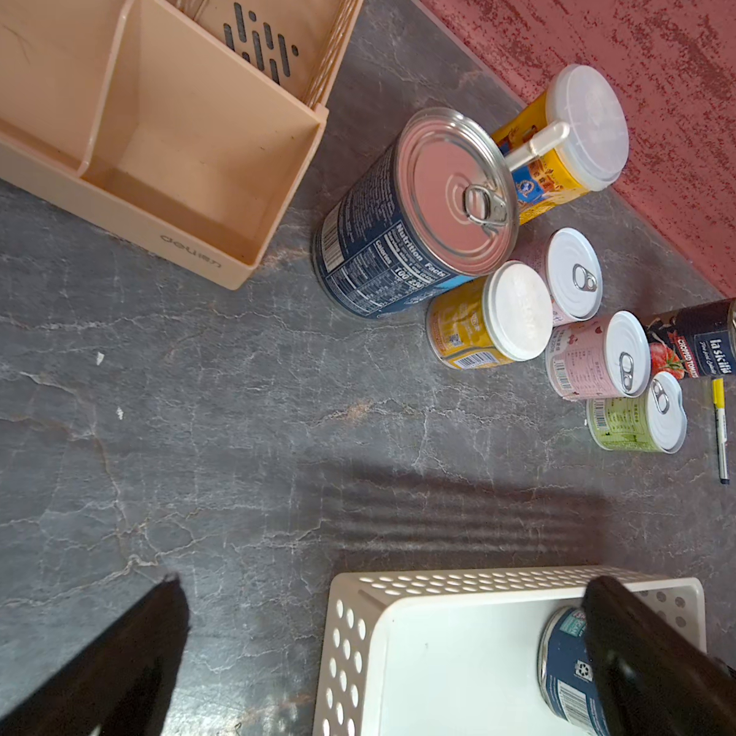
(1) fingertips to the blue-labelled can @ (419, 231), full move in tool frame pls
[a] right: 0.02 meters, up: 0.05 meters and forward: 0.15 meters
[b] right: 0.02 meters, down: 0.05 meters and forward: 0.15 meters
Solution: [a]
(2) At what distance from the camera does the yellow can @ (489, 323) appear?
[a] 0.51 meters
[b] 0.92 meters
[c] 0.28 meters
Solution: [c]
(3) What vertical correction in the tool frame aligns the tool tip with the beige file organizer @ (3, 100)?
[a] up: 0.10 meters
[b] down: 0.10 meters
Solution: [a]
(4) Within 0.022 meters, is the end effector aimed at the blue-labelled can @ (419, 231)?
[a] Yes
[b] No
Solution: [b]
